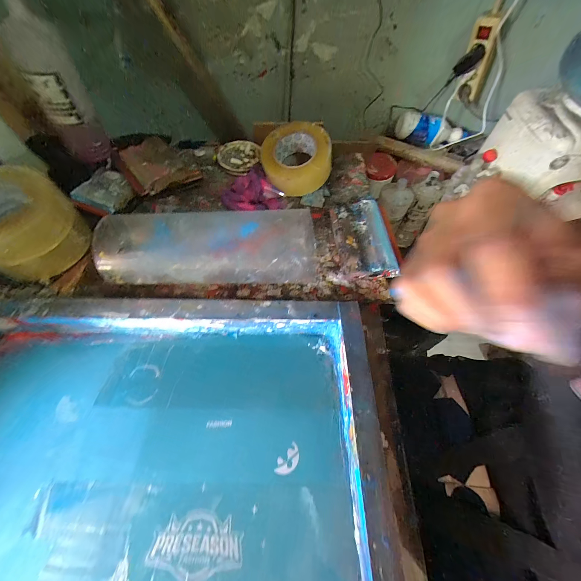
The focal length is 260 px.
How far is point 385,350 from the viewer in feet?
1.26

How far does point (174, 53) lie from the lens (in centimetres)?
67.3

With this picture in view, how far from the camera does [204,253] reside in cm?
36.6

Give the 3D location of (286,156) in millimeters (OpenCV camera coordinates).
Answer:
(-9, -280, 553)

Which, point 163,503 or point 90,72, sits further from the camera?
point 90,72

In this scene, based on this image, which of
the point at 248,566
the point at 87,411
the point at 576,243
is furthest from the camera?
the point at 87,411

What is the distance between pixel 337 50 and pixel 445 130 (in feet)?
1.27

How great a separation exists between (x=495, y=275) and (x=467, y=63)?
81.5cm

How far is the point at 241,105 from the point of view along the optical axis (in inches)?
31.91

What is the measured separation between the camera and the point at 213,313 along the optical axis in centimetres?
35.9

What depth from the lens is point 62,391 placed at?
13.48 inches

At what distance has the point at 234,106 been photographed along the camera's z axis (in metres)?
0.81

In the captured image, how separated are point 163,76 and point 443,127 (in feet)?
2.66

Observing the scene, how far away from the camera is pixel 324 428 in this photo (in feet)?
1.09

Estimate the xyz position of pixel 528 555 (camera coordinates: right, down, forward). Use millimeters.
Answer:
(250, 278, 277)

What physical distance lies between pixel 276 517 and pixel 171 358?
227mm

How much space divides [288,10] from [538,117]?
628 millimetres

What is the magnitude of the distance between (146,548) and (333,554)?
19.1 cm

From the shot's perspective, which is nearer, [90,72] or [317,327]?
[317,327]

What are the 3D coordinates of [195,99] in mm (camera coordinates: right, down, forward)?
(-296, -596, 822)

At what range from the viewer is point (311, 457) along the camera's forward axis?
0.32 m

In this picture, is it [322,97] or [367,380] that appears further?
[322,97]

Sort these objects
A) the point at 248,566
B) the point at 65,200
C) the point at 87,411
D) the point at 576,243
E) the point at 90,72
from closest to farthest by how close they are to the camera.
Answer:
the point at 576,243 → the point at 248,566 → the point at 87,411 → the point at 65,200 → the point at 90,72
